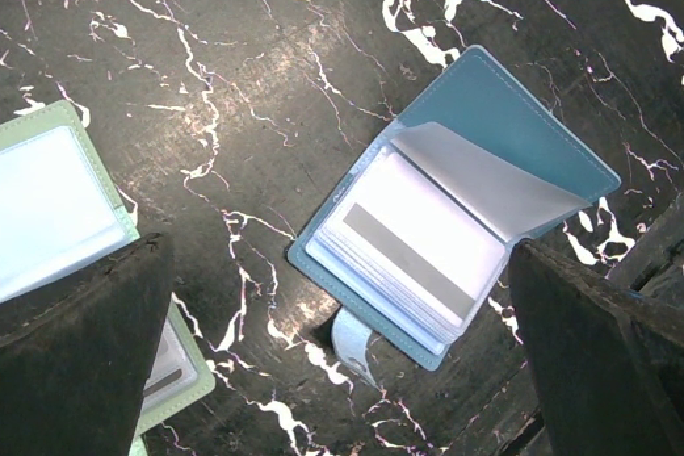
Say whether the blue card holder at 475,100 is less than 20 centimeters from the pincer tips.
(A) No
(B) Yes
B
